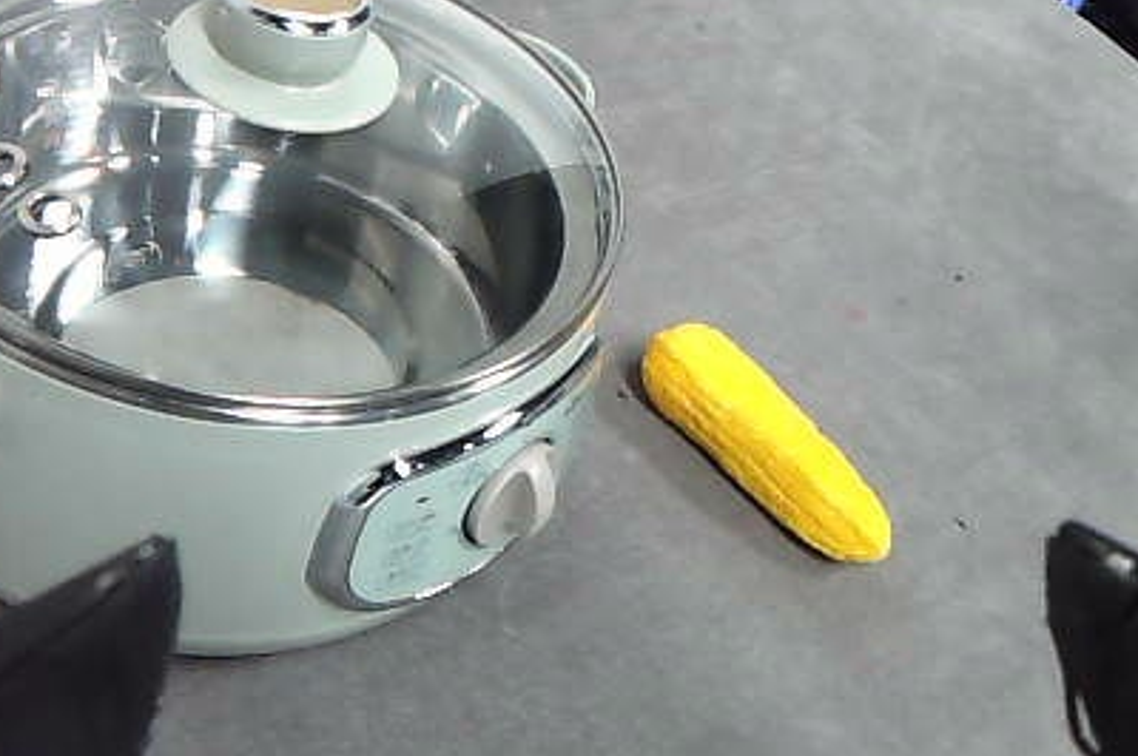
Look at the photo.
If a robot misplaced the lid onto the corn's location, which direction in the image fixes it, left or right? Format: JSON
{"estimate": "left"}
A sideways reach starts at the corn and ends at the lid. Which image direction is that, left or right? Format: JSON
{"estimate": "left"}
